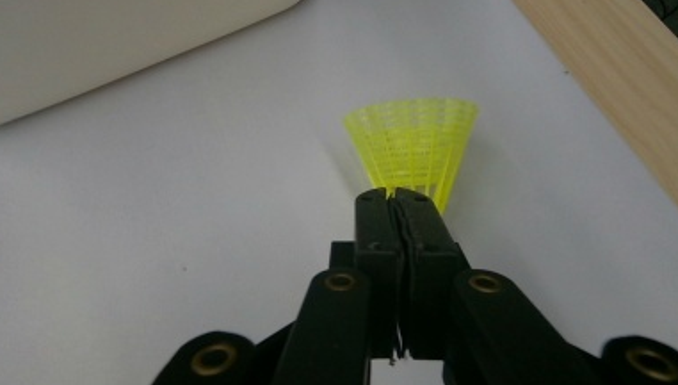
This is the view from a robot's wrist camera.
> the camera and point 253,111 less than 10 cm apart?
no
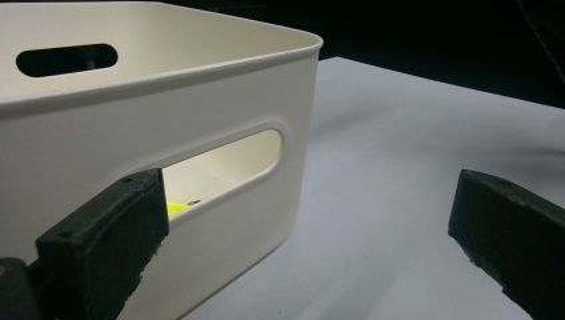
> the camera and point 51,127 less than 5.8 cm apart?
no
